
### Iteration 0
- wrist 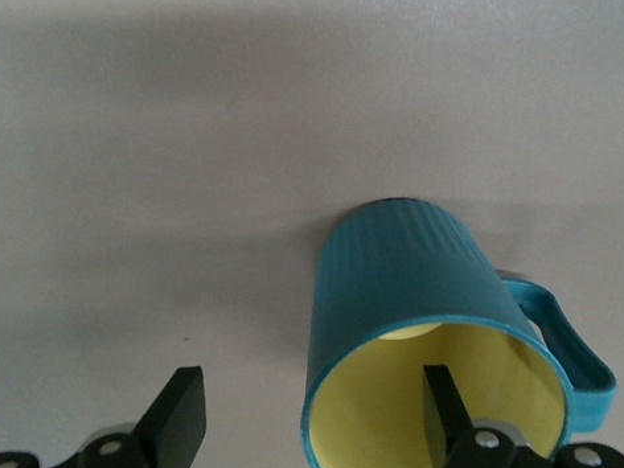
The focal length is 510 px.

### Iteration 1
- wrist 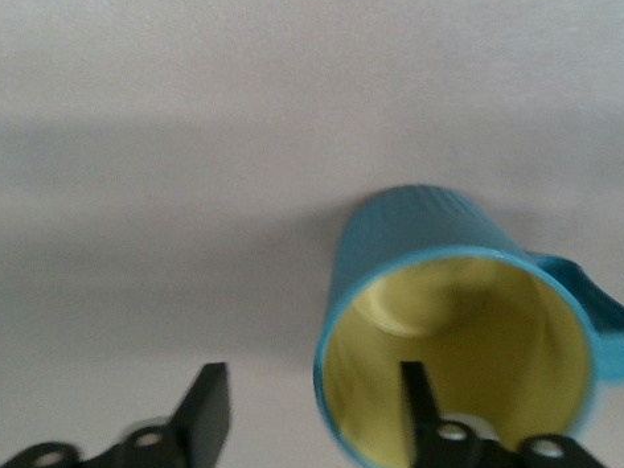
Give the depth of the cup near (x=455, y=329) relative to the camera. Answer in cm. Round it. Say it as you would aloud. Twenty-five centimetres.
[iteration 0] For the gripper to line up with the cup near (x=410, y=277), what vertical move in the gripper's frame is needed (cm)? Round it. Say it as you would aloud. Up: four centimetres.
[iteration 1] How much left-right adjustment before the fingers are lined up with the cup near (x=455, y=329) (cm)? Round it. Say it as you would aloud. Right: six centimetres.
